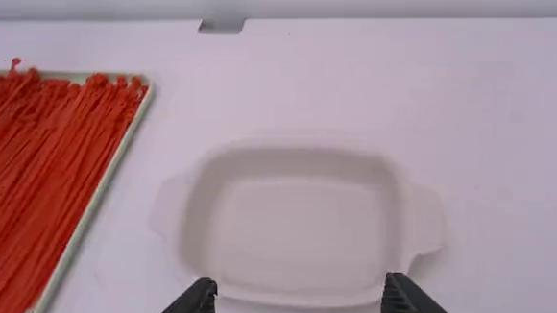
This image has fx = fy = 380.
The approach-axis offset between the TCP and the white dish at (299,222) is 21.2 cm.
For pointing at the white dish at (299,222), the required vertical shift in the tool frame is down.
